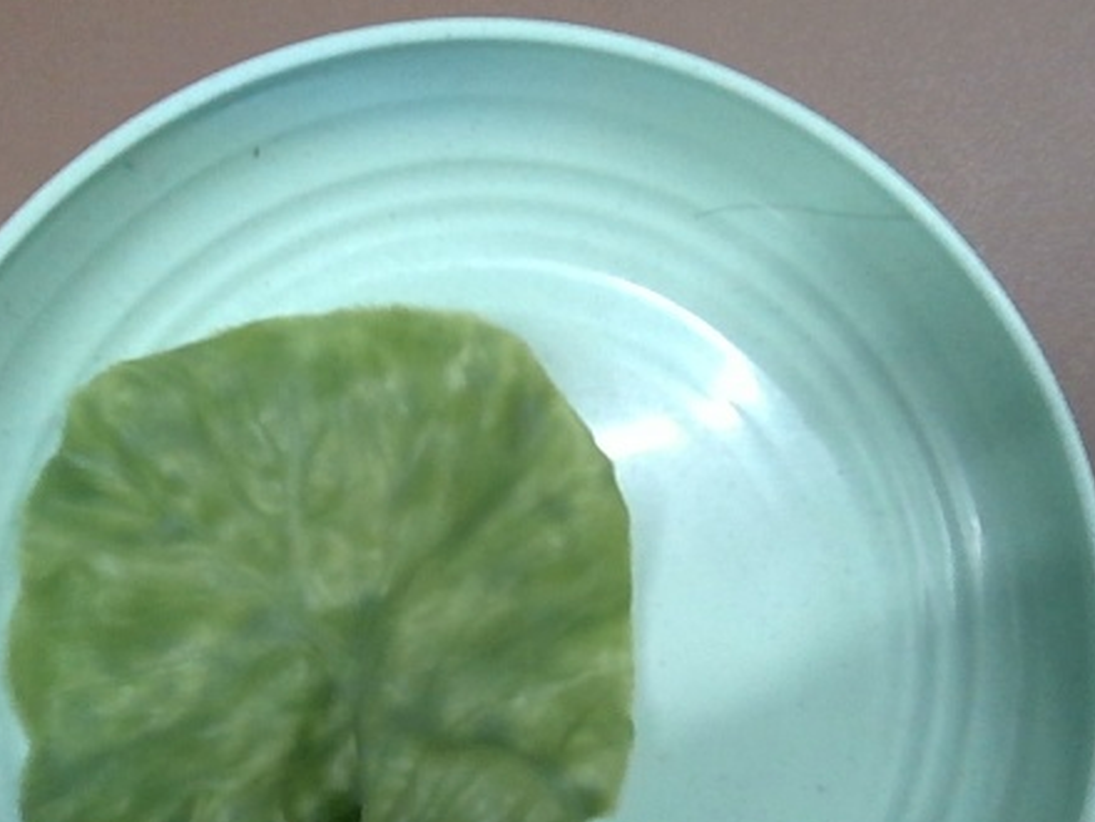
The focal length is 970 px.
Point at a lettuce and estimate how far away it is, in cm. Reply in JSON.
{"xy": [332, 616], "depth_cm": 15.2}
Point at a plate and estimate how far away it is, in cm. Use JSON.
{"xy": [902, 442], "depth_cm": 16.7}
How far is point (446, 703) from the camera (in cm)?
14.8
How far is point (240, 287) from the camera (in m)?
0.160
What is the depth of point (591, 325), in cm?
16.9
